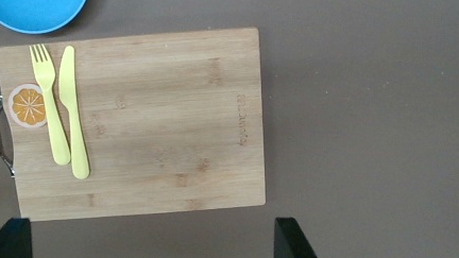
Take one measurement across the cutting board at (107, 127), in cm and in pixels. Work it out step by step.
True size ≈ 32.2 cm
Endpoints: (12, 134), (261, 116)
Size in the image = sqrt((261 - 12)^2 + (134 - 116)^2) = 250 px
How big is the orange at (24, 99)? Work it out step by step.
True size ≈ 5.6 cm
Endpoints: (23, 84), (28, 127)
Size in the image = sqrt((28 - 23)^2 + (127 - 84)^2) = 43 px
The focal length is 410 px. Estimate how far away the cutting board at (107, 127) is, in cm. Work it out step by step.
Depth = focal length * true size / size in the image = 410 * 32.2 / 250 = 52.8 cm
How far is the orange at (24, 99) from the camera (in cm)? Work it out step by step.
Depth = focal length * true size / size in the image = 410 * 5.6 / 43 = 53.4 cm
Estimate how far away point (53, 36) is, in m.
0.523
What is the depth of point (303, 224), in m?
0.569
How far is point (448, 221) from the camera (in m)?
0.571
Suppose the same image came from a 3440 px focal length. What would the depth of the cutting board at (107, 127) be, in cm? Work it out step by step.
Depth = focal length * true size / size in the image = 3440 * 32.2 / 250 = 443.1 cm
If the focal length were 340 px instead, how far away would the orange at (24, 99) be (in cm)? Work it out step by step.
Depth = focal length * true size / size in the image = 340 * 5.6 / 43 = 44.3 cm
